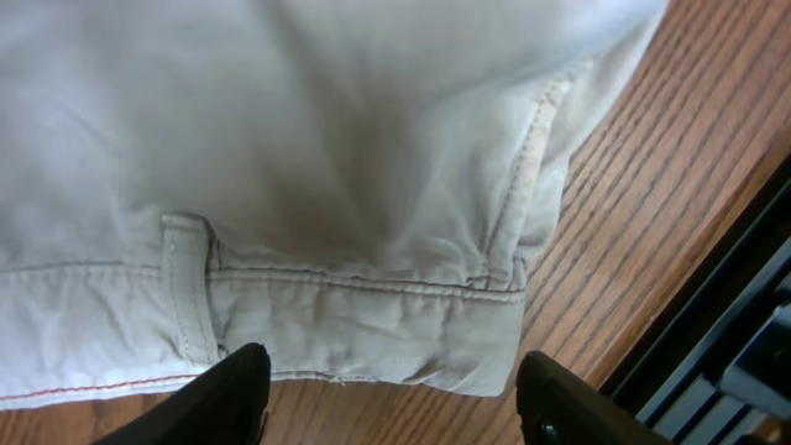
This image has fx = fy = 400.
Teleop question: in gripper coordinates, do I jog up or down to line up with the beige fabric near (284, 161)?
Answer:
up
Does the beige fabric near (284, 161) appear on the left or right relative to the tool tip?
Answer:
left
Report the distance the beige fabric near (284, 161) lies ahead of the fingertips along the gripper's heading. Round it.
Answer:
5 centimetres
